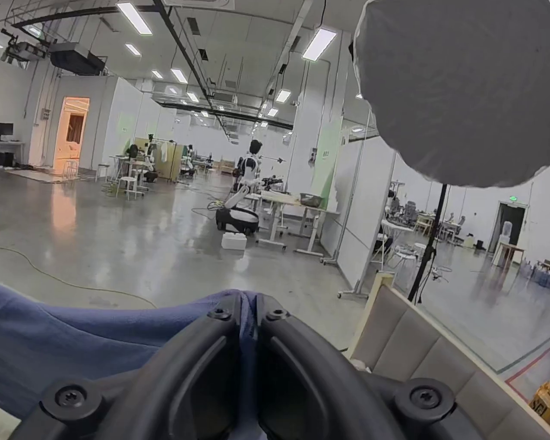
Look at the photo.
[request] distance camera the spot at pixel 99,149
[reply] Around 527.6 cm
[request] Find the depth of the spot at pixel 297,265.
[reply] Around 319.9 cm
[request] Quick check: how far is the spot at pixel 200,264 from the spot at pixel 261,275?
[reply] Around 68.6 cm
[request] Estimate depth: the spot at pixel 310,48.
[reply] Around 362.0 cm
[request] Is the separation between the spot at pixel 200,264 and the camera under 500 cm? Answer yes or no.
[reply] Yes
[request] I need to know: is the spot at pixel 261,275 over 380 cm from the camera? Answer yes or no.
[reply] No
